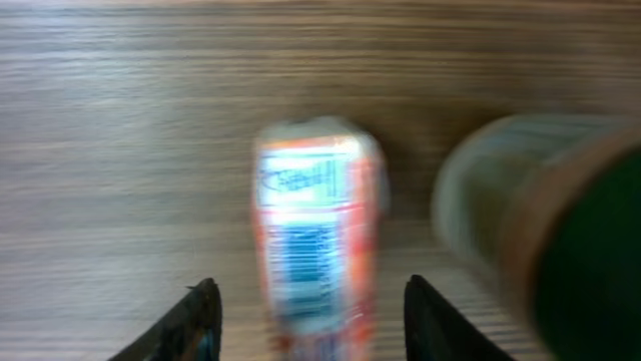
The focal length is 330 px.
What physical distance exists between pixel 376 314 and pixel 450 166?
0.071 meters

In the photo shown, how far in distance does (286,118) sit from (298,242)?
0.060m

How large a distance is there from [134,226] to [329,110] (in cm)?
8.7

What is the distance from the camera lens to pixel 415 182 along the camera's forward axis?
128mm

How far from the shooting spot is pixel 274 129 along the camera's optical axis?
0.395 feet

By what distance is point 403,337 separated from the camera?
0.478ft

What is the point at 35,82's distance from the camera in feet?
0.368

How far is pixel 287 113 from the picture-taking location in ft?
0.392

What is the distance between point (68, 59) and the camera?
0.365 feet

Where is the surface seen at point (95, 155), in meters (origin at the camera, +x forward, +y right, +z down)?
(0.119, -0.084, -0.009)

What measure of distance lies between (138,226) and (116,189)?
0.054 ft

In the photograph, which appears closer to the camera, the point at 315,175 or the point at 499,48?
the point at 315,175

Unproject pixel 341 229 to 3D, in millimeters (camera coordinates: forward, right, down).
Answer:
(73, 4, 11)

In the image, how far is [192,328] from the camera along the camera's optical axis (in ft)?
0.256

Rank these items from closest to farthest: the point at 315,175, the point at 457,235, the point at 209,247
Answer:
the point at 315,175, the point at 457,235, the point at 209,247

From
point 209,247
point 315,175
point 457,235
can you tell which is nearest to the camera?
point 315,175

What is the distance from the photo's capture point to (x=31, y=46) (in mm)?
110

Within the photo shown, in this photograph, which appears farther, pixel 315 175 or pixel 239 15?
pixel 239 15

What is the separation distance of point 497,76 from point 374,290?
9.8 centimetres

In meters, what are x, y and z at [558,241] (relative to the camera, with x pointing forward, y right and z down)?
(0.065, 0.048, 0.012)

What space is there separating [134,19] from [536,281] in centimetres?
14.0

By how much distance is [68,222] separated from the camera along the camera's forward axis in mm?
124

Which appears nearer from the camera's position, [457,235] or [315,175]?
[315,175]
